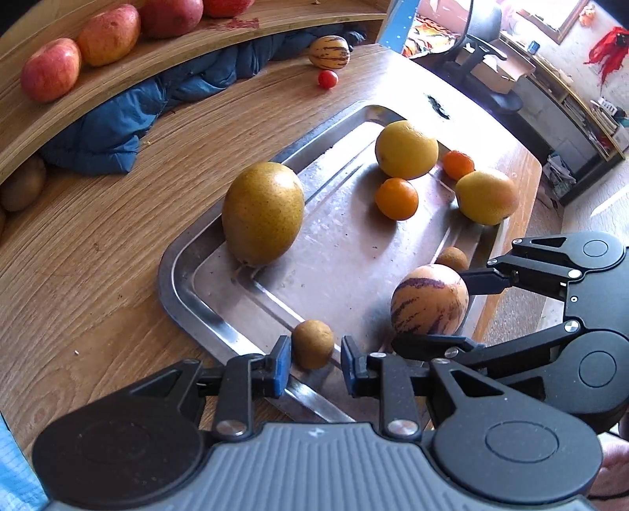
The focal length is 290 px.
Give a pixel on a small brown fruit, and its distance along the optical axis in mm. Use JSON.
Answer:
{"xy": [312, 344], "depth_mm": 147}

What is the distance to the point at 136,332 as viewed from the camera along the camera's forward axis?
0.161 metres

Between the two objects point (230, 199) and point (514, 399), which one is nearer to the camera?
point (514, 399)

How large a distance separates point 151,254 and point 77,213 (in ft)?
0.307

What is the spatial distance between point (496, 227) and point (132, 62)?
0.387 metres

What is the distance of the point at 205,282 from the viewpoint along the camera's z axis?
0.184 m

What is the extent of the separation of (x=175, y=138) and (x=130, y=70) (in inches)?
3.37

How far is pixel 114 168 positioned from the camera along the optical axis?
0.650 feet

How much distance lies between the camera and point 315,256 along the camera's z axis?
209 mm

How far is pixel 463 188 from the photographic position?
0.774ft

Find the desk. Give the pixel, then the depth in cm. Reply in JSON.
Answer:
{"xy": [98, 275], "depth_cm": 16.8}

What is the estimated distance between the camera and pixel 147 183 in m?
0.206

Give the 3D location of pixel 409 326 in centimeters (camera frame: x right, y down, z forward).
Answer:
(5.5, 3.5, 16.7)

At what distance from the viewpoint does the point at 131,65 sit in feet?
0.571

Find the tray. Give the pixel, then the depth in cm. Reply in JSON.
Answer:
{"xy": [168, 275], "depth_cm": 16.6}

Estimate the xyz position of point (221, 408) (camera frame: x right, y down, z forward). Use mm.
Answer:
(-25, 36, 66)

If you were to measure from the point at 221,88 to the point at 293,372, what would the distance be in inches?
11.55

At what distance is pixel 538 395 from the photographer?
8.1 centimetres

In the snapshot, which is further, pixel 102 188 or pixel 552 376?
pixel 102 188

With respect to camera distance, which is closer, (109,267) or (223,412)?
(223,412)
